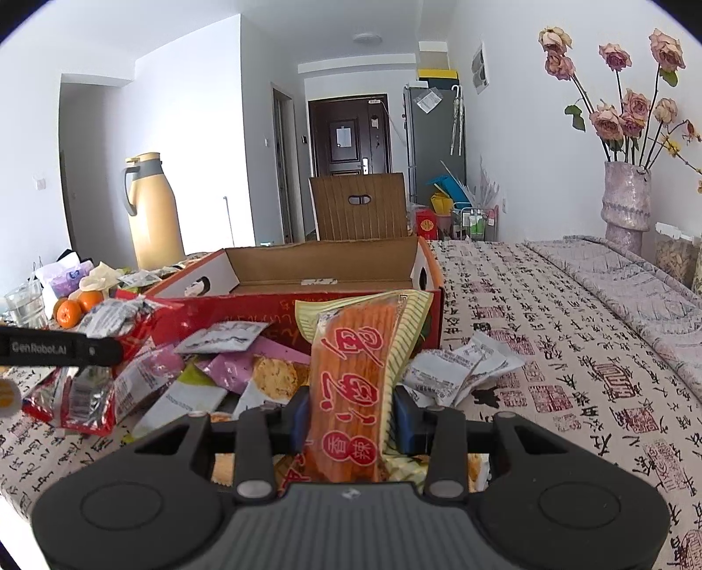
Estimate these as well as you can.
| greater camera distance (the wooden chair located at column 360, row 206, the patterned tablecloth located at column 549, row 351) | wooden chair |
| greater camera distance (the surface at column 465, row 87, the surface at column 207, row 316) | surface at column 465, row 87 |
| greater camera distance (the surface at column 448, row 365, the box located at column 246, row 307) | box located at column 246, row 307 |
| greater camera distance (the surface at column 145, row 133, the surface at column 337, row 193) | surface at column 145, row 133 |
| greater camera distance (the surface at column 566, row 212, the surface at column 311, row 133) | surface at column 311, row 133 |
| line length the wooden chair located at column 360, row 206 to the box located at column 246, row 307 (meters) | 1.078 |
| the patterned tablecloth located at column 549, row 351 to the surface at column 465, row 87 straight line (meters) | 2.943 |
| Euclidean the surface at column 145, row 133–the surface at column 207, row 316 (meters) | 3.477 |
